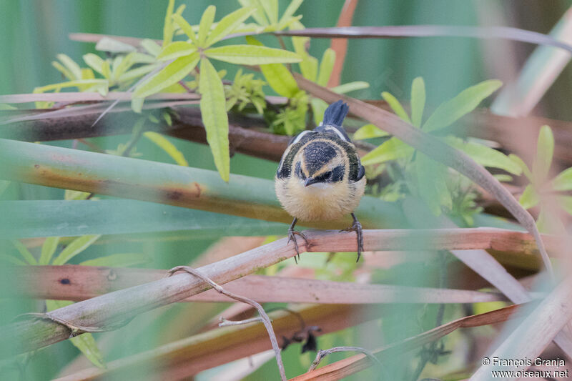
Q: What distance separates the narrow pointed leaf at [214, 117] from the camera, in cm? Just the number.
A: 36.9
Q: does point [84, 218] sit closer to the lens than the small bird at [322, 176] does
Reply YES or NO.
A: YES
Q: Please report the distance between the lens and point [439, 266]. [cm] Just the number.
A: 40.8
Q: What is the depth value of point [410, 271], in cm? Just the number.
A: 29.8
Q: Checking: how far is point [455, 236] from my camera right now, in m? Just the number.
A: 0.349
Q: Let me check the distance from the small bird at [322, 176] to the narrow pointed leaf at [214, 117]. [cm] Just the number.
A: 6.9
